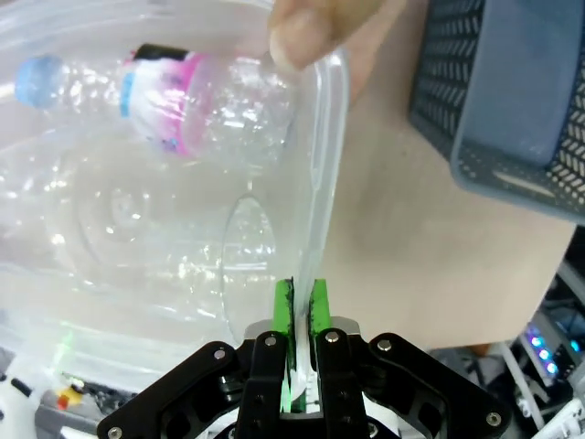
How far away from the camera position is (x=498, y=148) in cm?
30.1

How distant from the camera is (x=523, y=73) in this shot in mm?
261

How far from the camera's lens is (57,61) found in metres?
0.235

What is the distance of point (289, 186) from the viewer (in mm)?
285

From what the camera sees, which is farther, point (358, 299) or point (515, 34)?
point (358, 299)

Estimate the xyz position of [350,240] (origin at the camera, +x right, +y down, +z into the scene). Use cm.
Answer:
(6.3, 1.6, 35.8)

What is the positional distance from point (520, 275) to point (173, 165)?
1.508 feet

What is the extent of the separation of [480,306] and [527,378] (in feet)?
6.235

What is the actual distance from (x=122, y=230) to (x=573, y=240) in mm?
1685

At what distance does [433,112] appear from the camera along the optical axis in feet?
0.762

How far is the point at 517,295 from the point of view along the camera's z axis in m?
0.407

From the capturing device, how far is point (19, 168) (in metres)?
0.291

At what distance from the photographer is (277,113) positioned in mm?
263

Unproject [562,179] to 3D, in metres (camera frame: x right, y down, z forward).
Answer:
(0.301, -0.051, 0.280)

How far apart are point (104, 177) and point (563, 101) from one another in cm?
50.8

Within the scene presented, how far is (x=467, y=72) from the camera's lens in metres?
0.169

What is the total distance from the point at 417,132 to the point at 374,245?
0.435ft

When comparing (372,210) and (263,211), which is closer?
(263,211)

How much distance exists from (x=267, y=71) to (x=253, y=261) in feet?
0.569

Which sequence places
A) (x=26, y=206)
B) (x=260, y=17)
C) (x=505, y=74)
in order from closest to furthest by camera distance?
(x=260, y=17)
(x=505, y=74)
(x=26, y=206)

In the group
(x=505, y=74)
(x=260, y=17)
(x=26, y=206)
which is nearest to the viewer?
(x=260, y=17)

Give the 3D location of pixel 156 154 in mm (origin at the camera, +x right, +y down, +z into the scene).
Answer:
(-124, -65, 280)

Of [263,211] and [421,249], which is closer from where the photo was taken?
[263,211]
